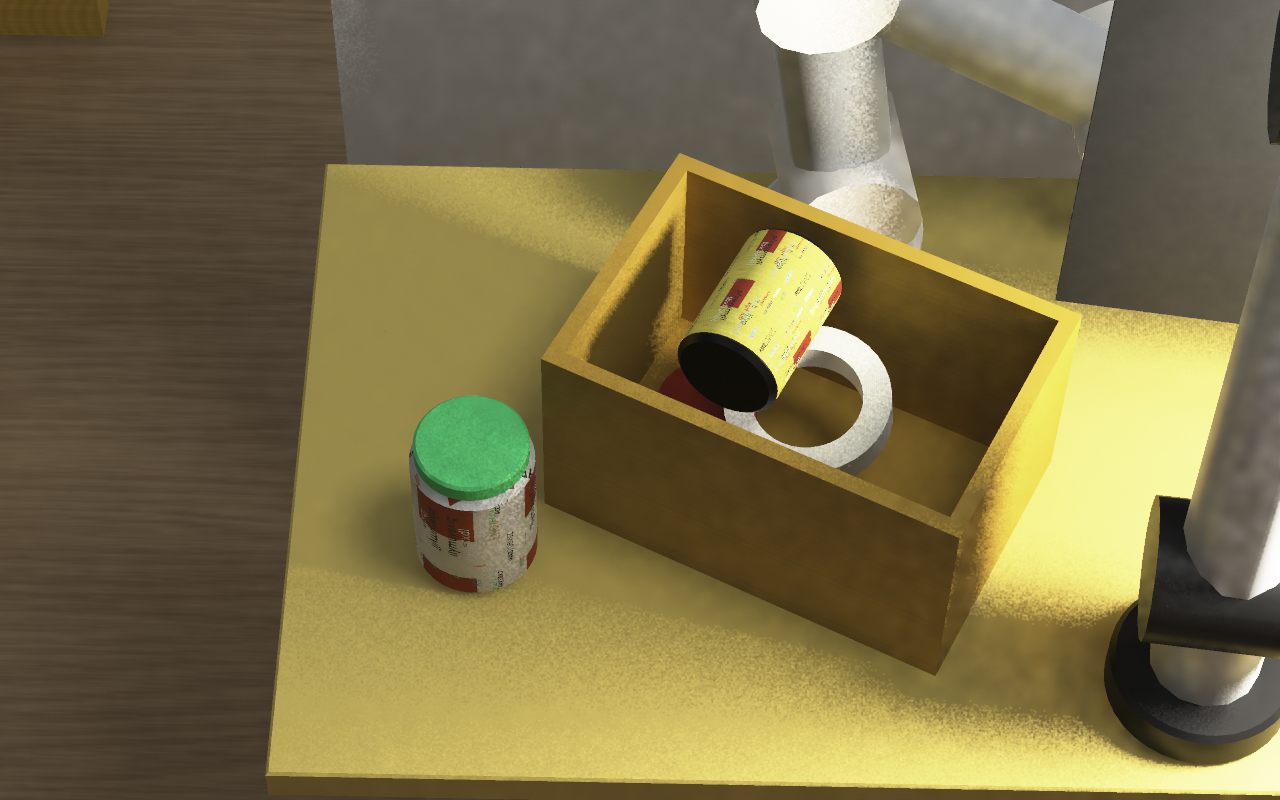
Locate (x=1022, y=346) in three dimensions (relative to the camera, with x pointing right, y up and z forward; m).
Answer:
(0.258, 0.036, 2.066)

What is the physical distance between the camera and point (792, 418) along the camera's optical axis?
218.3 centimetres

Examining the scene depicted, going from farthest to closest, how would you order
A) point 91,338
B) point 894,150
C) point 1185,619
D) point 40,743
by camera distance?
point 91,338 > point 40,743 > point 894,150 > point 1185,619

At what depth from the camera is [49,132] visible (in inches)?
135.01

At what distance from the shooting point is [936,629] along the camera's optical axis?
6.621 ft

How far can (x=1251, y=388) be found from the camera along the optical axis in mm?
1756

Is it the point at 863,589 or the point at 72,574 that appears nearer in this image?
the point at 863,589

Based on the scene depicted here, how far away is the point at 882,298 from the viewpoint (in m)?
2.101

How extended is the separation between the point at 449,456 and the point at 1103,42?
0.551 m

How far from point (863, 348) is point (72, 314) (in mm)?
1414

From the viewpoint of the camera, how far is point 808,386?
219.9 centimetres

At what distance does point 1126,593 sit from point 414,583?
1.607 ft

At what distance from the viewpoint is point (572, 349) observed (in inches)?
79.47

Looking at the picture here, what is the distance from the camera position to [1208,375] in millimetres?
2213

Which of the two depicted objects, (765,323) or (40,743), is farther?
(40,743)

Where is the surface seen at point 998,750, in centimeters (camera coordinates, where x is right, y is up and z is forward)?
(23.8, -23.3, 203.0)

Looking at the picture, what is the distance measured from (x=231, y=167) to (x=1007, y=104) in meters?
1.161
